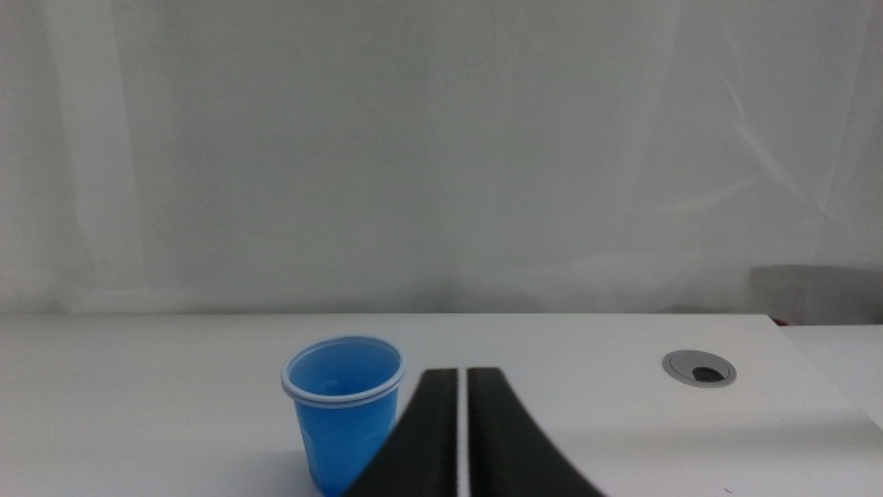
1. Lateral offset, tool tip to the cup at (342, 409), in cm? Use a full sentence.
The side-to-side move that centers the gripper on the cup at (342, 409) is 6.1cm left.
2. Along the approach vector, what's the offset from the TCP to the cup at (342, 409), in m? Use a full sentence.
The forward distance from the fingertips along the gripper's axis to the cup at (342, 409) is 0.190m.
